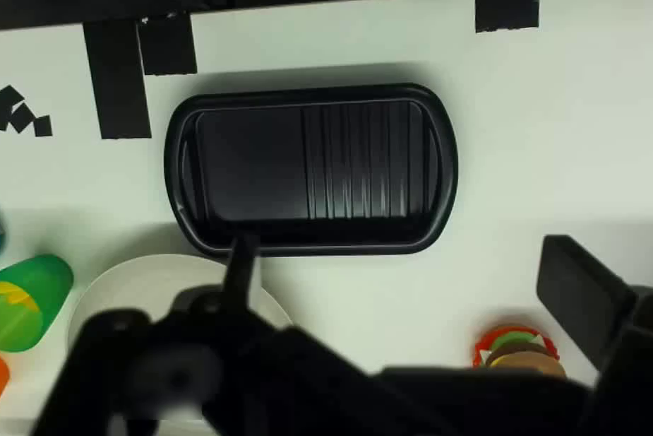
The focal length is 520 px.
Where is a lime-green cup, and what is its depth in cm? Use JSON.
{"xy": [13, 302], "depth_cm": 47.2}
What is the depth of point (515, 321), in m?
0.506
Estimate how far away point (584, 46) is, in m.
0.424
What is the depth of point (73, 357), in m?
0.098
